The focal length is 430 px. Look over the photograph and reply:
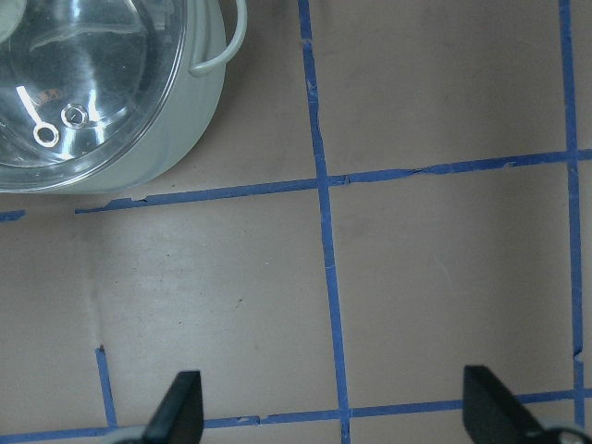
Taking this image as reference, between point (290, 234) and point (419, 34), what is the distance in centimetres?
22.5

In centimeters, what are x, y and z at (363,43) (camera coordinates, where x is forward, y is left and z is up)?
(40.2, -5.8, 16.6)

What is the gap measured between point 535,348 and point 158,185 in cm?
41.1

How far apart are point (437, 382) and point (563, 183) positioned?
0.23 m

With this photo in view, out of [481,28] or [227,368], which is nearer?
[481,28]

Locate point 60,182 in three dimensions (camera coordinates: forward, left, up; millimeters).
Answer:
(278, 157, 24)

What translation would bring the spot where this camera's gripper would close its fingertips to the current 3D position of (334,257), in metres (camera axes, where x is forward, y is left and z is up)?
(0.266, -0.022, 0.022)

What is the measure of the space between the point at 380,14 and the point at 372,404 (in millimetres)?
386

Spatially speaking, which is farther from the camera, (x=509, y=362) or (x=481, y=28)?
(x=509, y=362)

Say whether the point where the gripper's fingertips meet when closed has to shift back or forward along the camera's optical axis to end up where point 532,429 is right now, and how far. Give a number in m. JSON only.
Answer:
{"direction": "back", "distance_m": 0.050}

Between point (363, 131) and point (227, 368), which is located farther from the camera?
point (227, 368)

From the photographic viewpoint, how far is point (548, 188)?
1.348ft

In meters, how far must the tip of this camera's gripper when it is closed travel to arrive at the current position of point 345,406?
0.32

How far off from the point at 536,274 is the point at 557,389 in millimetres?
124

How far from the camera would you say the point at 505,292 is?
0.42 meters

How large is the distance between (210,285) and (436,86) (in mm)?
294

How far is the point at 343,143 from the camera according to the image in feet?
1.36

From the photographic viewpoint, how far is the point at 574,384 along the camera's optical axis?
0.43m

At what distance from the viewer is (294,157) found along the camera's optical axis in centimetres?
41.7

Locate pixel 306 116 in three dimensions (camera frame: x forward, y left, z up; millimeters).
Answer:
(412, -5, 99)

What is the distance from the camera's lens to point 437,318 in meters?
0.43

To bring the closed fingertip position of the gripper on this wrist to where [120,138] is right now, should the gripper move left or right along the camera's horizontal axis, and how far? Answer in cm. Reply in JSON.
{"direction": "left", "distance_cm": 13.0}

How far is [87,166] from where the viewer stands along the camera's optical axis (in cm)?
28.0

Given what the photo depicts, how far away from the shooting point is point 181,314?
1.438 feet

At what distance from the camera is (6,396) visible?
1.494 ft
